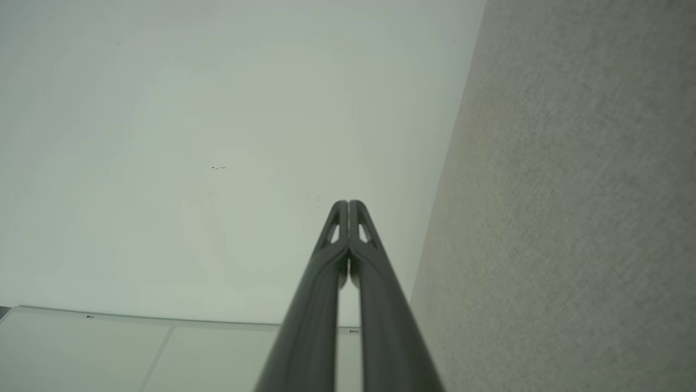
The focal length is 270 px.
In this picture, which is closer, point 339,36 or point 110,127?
point 339,36

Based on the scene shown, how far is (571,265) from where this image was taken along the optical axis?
0.530 feet

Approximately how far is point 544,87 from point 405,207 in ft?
1.768

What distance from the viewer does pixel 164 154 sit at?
639mm

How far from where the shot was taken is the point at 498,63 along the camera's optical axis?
0.246 meters

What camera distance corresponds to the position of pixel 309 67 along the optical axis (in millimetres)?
521

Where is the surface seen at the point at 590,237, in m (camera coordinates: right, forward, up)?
(0.142, 0.148, -0.026)

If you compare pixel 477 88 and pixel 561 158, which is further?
pixel 477 88

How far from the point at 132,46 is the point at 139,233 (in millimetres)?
500

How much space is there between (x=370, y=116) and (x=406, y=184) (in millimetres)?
201

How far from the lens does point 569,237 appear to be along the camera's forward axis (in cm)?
16.4

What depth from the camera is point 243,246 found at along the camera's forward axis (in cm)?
78.4

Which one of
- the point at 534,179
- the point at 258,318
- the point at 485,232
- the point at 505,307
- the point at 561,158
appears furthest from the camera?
the point at 258,318

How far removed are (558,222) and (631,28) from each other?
114 mm

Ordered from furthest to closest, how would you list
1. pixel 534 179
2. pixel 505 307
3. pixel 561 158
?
pixel 505 307 > pixel 534 179 > pixel 561 158

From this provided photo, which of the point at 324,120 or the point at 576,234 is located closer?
the point at 576,234

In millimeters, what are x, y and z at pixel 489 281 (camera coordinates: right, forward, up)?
(139, 255, -86)

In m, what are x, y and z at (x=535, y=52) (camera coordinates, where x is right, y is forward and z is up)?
(0.142, 0.194, 0.105)

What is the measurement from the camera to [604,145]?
5.50 inches

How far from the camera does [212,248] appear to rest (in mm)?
770

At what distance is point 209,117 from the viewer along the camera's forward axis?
58.6 centimetres

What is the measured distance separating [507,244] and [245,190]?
0.626 m

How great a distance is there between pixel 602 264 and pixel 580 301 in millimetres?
30
